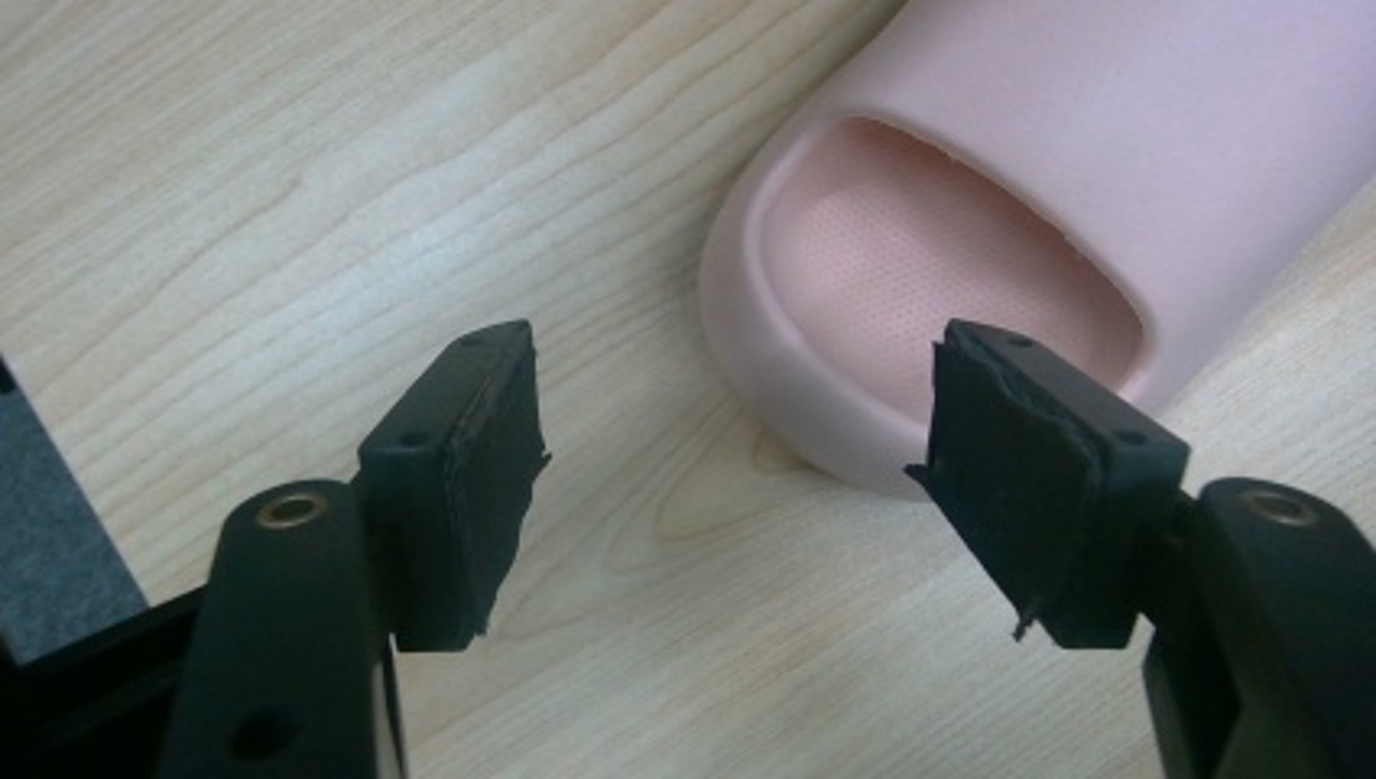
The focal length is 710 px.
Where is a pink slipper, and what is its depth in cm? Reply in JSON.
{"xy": [1059, 173], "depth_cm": 13.1}
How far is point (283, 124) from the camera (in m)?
0.19
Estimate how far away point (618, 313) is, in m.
0.18
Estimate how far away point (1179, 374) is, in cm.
14.7
